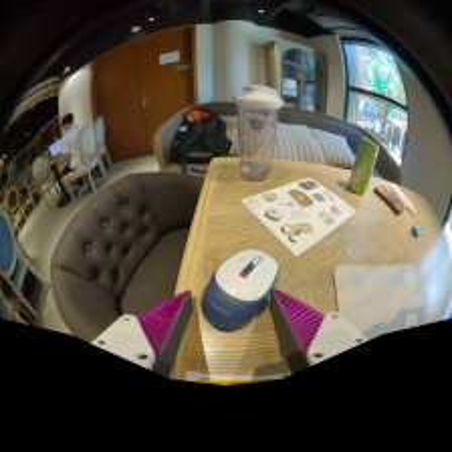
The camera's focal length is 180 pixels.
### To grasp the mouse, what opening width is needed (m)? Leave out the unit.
0.060

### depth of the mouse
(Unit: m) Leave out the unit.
0.168

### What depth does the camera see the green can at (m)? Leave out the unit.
0.289

